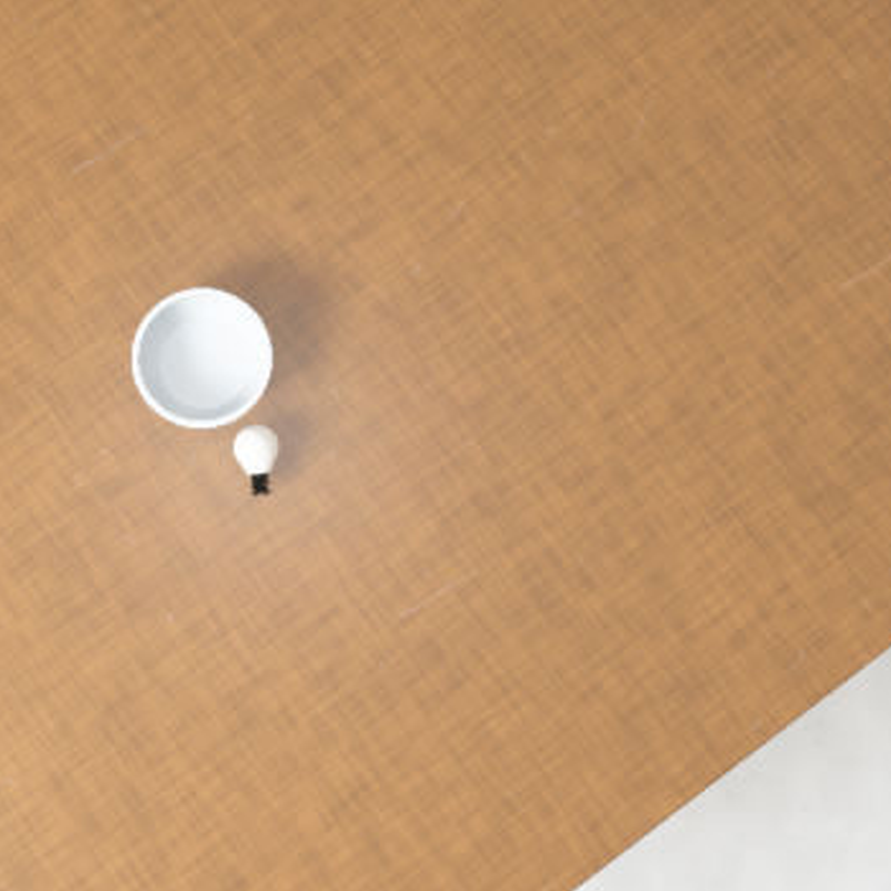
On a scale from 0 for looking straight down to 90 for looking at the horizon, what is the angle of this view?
about 6 degrees
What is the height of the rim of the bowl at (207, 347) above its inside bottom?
about 0.030 m
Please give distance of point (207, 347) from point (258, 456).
about 0.084 m
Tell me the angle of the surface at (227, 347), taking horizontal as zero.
about 1 degree
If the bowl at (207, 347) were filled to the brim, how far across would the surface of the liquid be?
about 0.083 m
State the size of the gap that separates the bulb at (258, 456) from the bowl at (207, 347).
about 0.009 m
